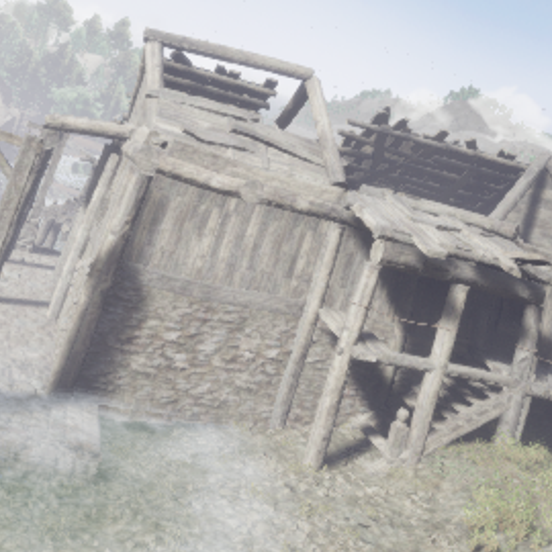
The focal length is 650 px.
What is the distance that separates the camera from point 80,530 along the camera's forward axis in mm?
10975

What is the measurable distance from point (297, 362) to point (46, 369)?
5.83 meters

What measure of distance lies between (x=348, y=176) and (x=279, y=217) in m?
8.90

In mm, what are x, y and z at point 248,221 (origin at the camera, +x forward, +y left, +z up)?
(15373, 604, 1356)

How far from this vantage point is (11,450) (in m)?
12.3

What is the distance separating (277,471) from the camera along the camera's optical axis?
14367 mm

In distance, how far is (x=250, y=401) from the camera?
53.6 ft

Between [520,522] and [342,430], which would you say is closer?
[520,522]

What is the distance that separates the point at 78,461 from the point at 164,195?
18.4ft

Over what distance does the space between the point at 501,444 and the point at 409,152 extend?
10706mm

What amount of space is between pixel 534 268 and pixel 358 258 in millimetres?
4156

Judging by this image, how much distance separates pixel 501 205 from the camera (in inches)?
809

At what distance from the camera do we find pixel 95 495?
12.1 metres

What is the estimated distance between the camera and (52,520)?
36.0 ft

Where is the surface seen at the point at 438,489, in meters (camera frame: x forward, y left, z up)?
(14.31, -3.45, -4.34)

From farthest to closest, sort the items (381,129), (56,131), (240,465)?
(381,129)
(56,131)
(240,465)

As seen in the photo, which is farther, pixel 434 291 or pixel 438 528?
pixel 434 291

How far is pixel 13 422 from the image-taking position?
12963 mm

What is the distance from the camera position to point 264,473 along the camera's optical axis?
14.2 m

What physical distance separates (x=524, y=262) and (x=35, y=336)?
12.3 metres

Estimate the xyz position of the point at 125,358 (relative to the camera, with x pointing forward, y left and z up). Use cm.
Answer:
(1520, 329, -172)

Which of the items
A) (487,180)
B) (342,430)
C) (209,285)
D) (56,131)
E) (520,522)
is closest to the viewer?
(520,522)

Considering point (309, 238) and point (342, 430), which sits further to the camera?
point (342, 430)
